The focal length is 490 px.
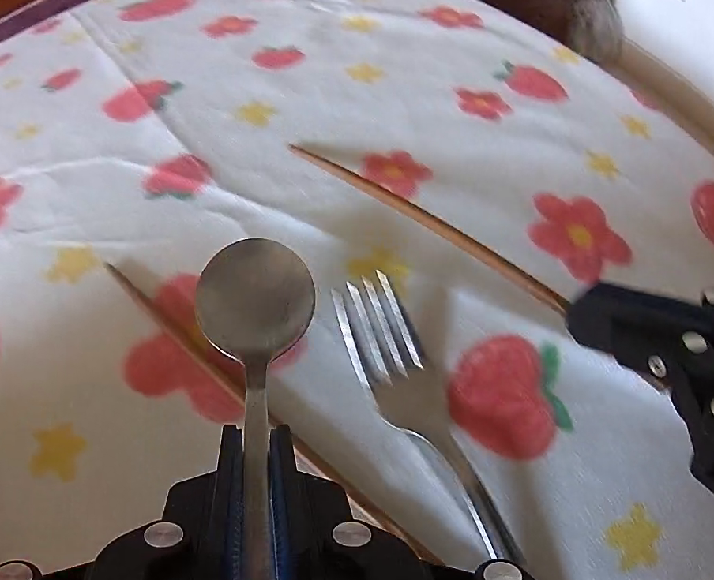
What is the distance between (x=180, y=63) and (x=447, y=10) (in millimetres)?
235

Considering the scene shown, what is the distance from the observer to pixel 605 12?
1286 millimetres

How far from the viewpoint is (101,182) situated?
235 millimetres

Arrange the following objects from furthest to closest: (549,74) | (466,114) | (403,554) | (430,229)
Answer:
(549,74) > (466,114) > (430,229) > (403,554)

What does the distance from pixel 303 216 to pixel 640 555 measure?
0.203 meters

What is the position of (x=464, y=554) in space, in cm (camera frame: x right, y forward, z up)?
(3.9, 14.1, -8.5)

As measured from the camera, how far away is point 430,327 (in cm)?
19.0

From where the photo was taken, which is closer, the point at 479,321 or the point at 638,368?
the point at 638,368

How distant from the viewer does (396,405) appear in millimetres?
171

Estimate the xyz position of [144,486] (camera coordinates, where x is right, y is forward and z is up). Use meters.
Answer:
(-0.072, 0.147, -0.069)

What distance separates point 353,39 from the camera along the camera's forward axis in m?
0.332

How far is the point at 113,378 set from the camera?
6.68 inches

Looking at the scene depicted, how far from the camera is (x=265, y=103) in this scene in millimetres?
276

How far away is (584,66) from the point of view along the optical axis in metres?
0.335

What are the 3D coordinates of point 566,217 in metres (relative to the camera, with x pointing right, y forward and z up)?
(0.109, 0.231, 0.037)

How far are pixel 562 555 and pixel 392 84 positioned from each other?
0.890 ft

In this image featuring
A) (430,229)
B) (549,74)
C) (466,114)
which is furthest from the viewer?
(549,74)

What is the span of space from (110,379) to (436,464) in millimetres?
127

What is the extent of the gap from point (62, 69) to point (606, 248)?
411 mm

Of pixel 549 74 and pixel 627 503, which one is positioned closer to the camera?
pixel 627 503

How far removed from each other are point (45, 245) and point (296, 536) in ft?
0.680

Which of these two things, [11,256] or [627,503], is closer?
[627,503]

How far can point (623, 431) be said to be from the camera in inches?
6.60
